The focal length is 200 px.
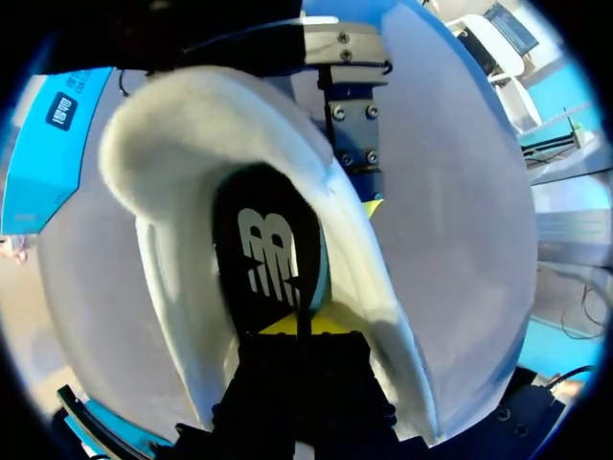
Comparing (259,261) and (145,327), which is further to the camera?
(145,327)

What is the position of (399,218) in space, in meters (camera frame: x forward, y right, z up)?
(0.145, 0.073, 0.013)

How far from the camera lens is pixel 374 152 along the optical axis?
0.252 feet

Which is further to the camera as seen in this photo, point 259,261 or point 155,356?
point 155,356

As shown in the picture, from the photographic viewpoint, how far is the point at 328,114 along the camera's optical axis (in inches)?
2.81

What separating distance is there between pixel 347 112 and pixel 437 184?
12.6 cm

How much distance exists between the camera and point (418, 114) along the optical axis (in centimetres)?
14.6

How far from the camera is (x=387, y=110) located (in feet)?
0.475

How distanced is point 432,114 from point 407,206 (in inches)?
4.26

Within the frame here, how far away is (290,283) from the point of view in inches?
3.97

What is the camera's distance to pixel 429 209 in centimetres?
14.6

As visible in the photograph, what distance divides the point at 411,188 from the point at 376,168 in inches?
3.35

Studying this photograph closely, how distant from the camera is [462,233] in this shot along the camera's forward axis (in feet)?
0.484

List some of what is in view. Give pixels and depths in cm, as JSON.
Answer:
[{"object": "black insole", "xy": [274, 254], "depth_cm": 9.9}]

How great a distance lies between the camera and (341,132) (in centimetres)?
7.2

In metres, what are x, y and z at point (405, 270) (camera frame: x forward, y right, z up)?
(0.145, 0.080, -0.029)

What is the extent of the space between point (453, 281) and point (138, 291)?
294 mm

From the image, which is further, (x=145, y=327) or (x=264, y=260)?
(x=145, y=327)
